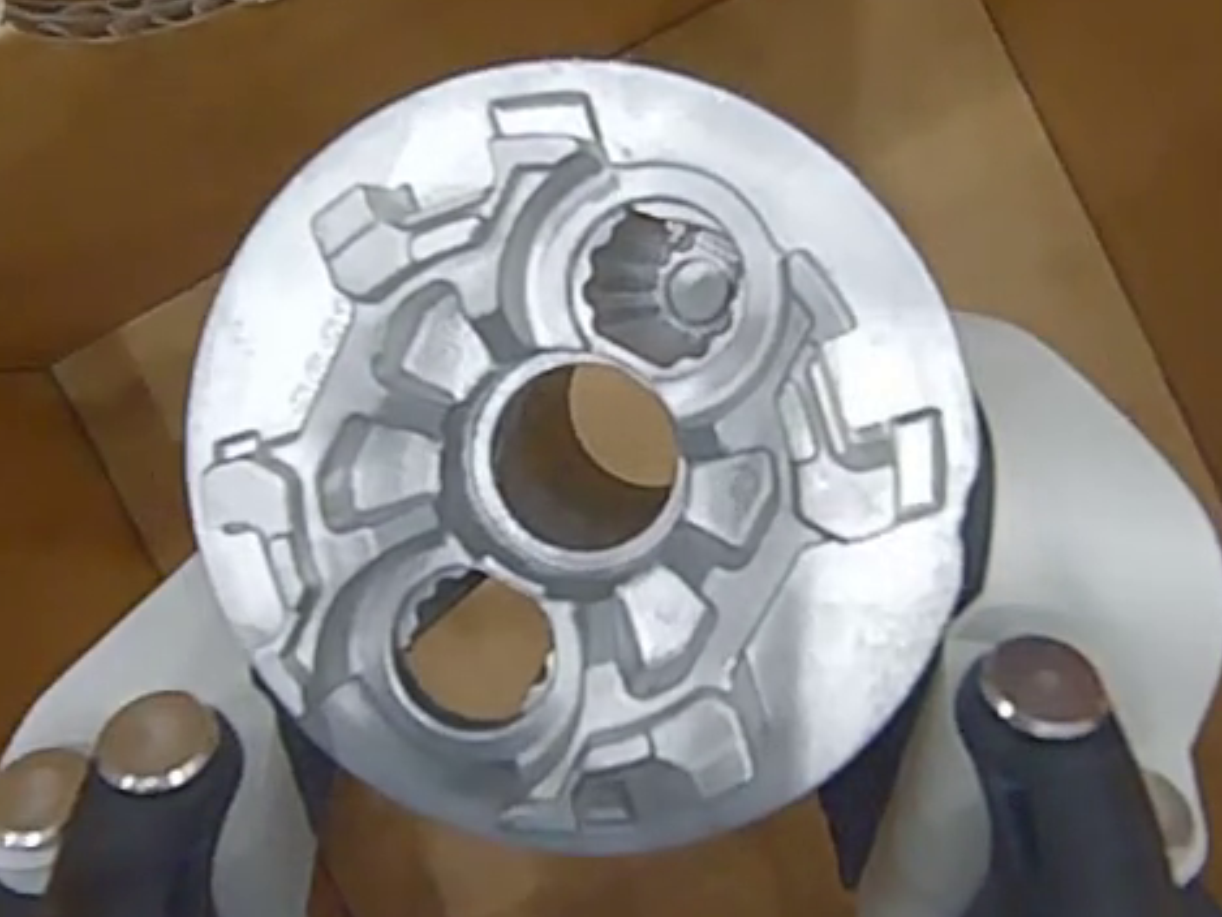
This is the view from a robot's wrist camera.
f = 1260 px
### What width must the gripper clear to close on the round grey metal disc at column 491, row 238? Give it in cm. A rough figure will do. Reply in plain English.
The estimated width of the round grey metal disc at column 491, row 238 is 6 centimetres.

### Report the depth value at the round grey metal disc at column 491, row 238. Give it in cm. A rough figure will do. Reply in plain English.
The camera is separated from the round grey metal disc at column 491, row 238 by 9 centimetres.

